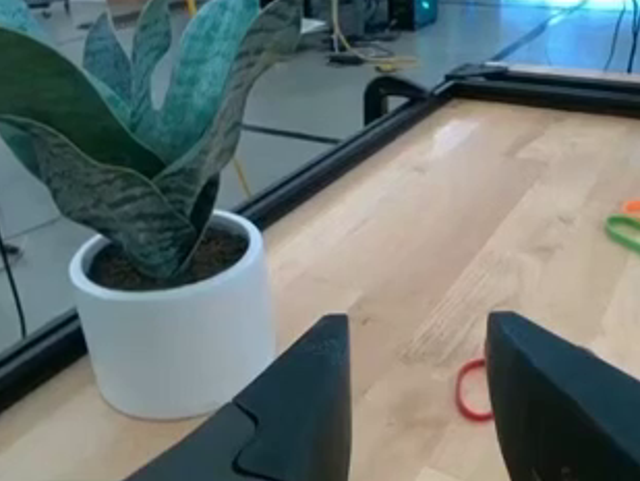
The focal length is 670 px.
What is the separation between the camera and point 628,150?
0.61 meters

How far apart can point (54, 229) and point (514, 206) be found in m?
2.23

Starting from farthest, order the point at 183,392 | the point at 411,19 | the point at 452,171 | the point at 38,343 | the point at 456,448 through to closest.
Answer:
1. the point at 411,19
2. the point at 452,171
3. the point at 38,343
4. the point at 183,392
5. the point at 456,448

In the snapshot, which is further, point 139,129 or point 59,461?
point 59,461

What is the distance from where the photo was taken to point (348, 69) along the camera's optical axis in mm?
3943

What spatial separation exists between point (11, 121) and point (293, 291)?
0.22 meters

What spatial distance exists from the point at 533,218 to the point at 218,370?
0.28 meters

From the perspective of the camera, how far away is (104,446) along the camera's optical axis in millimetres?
328

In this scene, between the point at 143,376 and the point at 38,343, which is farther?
the point at 38,343

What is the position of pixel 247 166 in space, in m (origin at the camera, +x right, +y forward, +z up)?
(-0.294, 2.753, 0.302)

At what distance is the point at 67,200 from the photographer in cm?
28.7

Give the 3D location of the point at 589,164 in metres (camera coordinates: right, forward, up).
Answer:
(0.240, 0.583, 0.067)

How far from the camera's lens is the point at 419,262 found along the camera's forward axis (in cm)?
45.6

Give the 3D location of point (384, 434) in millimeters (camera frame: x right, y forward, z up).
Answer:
(31, 321, -92)

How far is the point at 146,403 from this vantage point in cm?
33.6

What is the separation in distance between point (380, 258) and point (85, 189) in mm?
234

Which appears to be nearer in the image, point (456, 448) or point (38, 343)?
point (456, 448)

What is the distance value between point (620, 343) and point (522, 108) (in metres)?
0.42

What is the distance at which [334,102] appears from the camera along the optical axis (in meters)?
3.43

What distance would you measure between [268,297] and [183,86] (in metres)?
0.12

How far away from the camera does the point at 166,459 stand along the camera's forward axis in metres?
0.06

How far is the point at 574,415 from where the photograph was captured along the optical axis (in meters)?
0.07

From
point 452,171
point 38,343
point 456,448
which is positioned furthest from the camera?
point 452,171
